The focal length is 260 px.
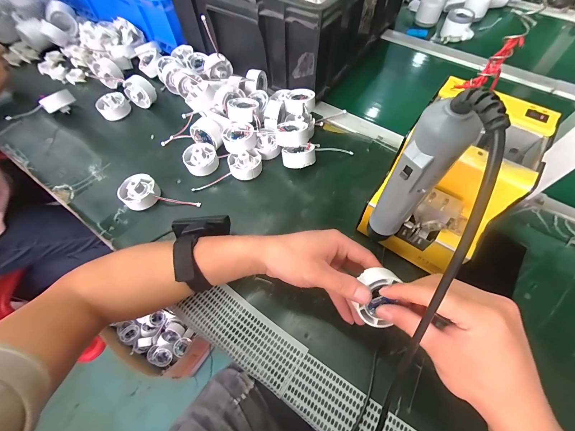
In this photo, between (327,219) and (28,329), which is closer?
(28,329)

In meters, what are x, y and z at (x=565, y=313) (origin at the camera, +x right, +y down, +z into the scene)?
(0.343, 0.121, 0.321)

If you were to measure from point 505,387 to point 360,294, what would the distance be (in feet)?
0.38

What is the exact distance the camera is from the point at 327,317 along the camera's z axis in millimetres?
328

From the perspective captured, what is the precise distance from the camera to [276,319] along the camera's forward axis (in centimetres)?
32.4

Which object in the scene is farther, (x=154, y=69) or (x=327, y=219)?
(x=154, y=69)

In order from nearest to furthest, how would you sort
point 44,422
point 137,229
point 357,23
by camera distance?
point 137,229 → point 357,23 → point 44,422

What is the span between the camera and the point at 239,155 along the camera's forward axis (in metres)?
0.42

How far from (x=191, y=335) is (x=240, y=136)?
2.256 ft

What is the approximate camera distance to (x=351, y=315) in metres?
0.29

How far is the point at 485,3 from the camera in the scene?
0.67 metres

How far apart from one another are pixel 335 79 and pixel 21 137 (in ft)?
2.20

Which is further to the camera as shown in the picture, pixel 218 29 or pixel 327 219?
pixel 218 29

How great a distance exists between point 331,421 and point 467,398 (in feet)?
0.45

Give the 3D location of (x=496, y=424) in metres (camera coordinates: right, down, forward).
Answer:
(0.155, 0.155, 0.193)

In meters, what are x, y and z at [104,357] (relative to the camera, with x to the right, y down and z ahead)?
(-0.699, 0.544, 0.998)

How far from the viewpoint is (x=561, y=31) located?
0.70 meters

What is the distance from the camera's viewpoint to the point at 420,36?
2.184 ft

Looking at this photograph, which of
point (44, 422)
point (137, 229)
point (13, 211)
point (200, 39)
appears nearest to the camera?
point (137, 229)

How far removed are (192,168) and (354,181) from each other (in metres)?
0.27

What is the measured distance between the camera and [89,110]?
1.819ft

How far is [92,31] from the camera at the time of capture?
0.60 metres

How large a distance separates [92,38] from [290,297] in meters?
0.74
